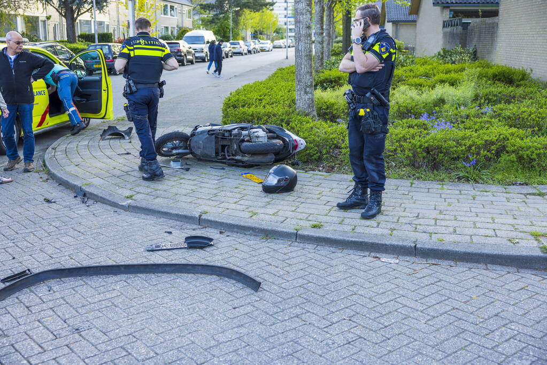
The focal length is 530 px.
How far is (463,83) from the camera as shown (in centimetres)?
1184

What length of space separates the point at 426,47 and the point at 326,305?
2915 centimetres

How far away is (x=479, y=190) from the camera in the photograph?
6.07 meters

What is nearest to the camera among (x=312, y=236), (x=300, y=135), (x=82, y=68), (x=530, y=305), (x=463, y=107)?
(x=530, y=305)

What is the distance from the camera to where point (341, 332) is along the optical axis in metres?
3.36

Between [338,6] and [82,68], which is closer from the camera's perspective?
[82,68]

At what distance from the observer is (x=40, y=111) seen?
9.21 meters

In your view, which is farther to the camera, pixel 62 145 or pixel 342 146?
pixel 62 145

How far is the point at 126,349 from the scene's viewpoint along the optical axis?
3.17m

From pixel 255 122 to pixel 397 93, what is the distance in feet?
12.2

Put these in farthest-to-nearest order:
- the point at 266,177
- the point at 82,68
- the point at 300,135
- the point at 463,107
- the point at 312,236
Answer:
the point at 82,68 > the point at 463,107 > the point at 300,135 > the point at 266,177 > the point at 312,236

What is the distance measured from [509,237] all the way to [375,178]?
1358 millimetres

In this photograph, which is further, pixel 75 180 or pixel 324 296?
pixel 75 180

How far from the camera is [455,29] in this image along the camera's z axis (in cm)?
2334

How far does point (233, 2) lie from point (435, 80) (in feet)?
211

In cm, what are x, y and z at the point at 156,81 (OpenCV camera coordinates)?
(-150, -130, 681)

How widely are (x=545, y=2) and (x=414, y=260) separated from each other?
12450mm

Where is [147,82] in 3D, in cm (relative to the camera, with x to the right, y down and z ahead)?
(-159, -126, 669)

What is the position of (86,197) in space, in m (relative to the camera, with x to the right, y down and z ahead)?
(-2.26, 0.18, 6.39)

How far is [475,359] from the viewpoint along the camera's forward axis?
3055 mm

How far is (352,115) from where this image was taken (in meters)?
5.35

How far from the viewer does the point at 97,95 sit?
10.1m

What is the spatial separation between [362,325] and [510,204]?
296cm
